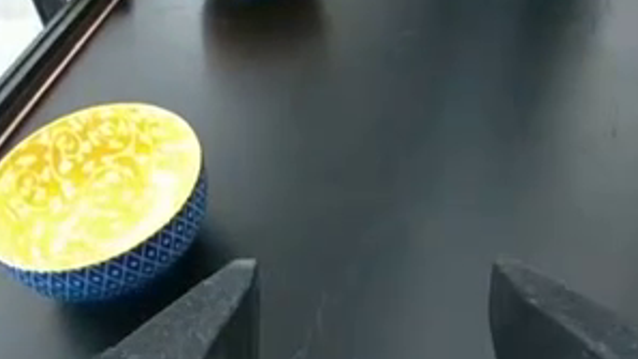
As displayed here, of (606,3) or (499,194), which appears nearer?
(499,194)

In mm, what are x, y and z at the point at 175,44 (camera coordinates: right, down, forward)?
(-111, -105, 536)

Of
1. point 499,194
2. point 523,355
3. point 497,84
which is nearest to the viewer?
point 523,355

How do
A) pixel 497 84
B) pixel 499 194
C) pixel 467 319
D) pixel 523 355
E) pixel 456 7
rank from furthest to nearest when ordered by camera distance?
1. pixel 456 7
2. pixel 497 84
3. pixel 499 194
4. pixel 467 319
5. pixel 523 355

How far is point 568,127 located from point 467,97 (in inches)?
2.57

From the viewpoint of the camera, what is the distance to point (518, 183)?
1.273 ft

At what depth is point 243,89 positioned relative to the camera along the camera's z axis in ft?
1.585

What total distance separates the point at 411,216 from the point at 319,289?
0.067 metres

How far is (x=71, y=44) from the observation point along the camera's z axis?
1.821 ft

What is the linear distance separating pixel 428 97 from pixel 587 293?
0.166m

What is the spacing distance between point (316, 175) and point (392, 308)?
0.103 metres

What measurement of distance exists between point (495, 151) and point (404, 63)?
104mm

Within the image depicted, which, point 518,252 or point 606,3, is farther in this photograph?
point 606,3

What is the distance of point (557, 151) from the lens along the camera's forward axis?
399 millimetres

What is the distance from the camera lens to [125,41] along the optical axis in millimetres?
549

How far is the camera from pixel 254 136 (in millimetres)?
447

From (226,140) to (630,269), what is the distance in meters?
0.248

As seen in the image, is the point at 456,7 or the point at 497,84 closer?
the point at 497,84

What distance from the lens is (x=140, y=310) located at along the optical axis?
369 mm

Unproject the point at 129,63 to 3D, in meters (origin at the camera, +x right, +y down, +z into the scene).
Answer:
(-0.144, -0.089, 0.529)

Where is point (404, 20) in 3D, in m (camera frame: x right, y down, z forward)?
(0.063, -0.117, 0.510)

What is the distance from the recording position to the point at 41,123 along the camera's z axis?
0.494 meters

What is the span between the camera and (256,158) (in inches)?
17.10
